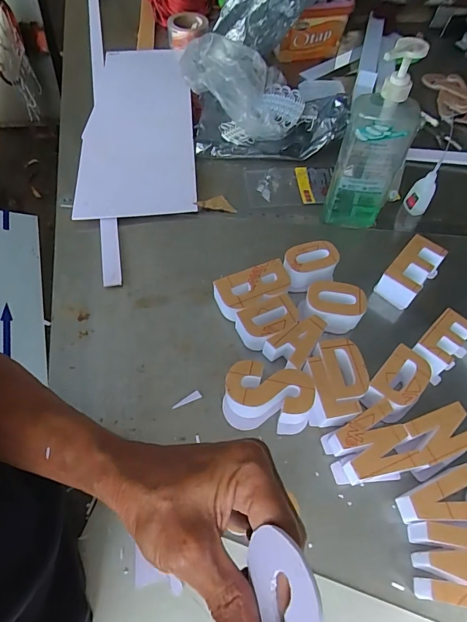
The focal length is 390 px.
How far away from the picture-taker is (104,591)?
1.360 ft

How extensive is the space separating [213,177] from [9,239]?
116.6 cm

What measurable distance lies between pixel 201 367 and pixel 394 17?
44.35 inches

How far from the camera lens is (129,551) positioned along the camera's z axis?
430mm

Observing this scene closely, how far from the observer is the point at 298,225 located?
700 millimetres

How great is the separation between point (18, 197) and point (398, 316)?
5.734 feet

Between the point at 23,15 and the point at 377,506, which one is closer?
the point at 377,506

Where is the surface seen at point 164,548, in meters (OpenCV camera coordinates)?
(-0.034, 0.117, 0.192)

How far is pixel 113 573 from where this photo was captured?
422 millimetres

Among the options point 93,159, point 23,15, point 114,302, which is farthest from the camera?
point 23,15

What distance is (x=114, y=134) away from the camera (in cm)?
85.3

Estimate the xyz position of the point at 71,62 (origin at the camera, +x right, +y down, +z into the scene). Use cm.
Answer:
(-51.0, -78.2, 122.6)

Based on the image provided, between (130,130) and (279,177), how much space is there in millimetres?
351

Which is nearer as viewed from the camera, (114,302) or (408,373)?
(408,373)

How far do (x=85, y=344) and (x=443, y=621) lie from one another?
542 millimetres

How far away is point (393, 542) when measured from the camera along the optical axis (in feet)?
1.477

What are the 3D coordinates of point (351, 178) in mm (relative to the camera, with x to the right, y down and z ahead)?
(184, -207, 607)

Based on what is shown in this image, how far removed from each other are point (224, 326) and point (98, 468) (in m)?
0.372

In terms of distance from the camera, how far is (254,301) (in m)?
0.558

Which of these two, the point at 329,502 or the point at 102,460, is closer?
the point at 102,460

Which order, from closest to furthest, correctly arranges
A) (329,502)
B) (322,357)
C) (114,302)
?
(329,502) → (322,357) → (114,302)

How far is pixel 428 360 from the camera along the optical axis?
533 millimetres

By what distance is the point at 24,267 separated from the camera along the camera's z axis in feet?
5.270
